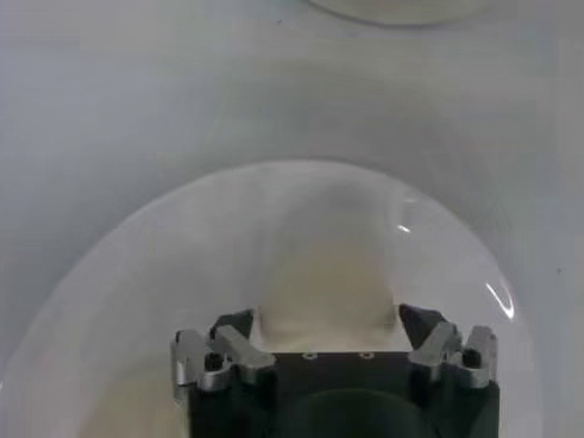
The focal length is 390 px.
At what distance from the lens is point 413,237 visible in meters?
0.236

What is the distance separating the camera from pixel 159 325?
0.210 metres

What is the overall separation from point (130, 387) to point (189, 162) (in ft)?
0.412

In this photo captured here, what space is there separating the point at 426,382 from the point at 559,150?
0.789 ft

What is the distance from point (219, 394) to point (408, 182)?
18.0 centimetres

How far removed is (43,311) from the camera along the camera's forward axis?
185 mm

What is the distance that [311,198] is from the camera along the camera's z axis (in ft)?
0.724

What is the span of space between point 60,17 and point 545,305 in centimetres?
36.6

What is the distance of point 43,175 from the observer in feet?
0.701

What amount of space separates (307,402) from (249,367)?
2.8cm

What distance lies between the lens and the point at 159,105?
228 millimetres

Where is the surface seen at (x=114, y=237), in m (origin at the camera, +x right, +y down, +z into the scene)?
(-0.085, 0.009, 0.193)

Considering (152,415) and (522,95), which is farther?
(522,95)

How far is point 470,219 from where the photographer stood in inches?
10.63

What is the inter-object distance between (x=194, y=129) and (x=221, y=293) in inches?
3.78

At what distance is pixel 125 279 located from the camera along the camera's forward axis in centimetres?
19.8

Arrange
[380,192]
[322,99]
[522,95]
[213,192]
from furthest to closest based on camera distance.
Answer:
[522,95], [322,99], [380,192], [213,192]

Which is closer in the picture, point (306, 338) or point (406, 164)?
point (306, 338)

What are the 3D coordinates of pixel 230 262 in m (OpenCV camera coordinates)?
(-0.034, 0.024, 0.218)

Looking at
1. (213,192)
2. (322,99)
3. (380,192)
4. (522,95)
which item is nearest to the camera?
(213,192)

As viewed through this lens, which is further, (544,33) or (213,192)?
(544,33)

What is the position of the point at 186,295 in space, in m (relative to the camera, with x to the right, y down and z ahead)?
(-0.057, 0.041, 0.213)

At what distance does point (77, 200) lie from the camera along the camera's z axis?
0.216 metres
